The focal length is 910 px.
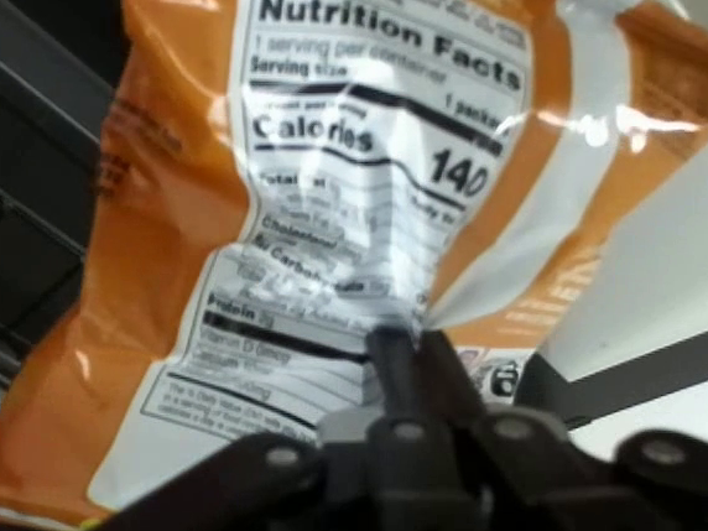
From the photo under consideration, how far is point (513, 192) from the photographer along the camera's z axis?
0.16 metres

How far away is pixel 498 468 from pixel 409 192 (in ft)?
0.17

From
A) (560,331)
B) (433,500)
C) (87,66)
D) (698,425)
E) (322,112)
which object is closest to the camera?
(433,500)

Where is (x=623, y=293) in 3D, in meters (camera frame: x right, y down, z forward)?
(0.090, 0.010, 0.321)

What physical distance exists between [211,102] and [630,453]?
0.268 ft

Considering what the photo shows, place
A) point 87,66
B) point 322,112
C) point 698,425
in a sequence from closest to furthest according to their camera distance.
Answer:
point 322,112 → point 87,66 → point 698,425

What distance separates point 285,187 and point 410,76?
2.7 centimetres

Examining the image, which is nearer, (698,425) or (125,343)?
(125,343)

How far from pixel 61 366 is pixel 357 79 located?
0.244 feet

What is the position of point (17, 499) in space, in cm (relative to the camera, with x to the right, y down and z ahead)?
(-6.5, 4.5, 16.7)

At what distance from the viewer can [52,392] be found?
0.16m

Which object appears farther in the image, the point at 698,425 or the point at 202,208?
the point at 698,425

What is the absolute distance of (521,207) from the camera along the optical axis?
15.8 centimetres

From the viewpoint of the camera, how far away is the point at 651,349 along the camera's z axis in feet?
1.12

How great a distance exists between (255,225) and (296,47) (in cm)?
3.0

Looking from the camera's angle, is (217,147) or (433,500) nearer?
(433,500)

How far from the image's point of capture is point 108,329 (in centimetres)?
16.1

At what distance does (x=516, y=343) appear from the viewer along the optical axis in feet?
0.57

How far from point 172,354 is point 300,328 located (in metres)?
0.02

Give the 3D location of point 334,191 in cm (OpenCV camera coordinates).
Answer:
(-0.4, -1.2, 15.2)

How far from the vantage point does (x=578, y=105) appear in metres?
0.16

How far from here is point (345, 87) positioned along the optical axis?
0.15 meters

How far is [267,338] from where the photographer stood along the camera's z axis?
0.16 meters
